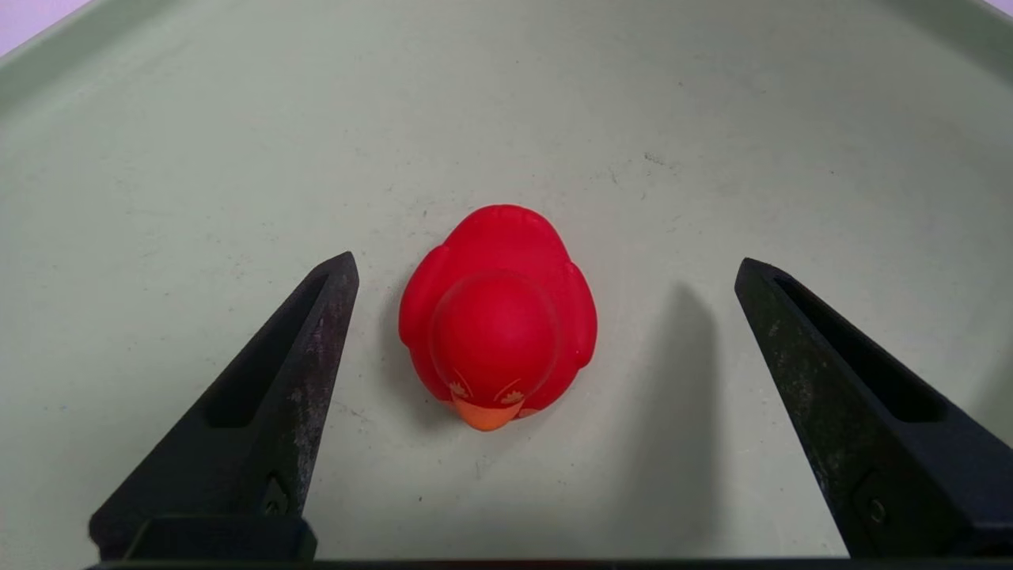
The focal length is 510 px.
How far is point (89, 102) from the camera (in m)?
0.155
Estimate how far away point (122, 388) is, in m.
0.129
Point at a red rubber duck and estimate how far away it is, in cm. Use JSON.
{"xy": [497, 321], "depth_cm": 9.4}
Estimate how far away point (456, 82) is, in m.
0.160
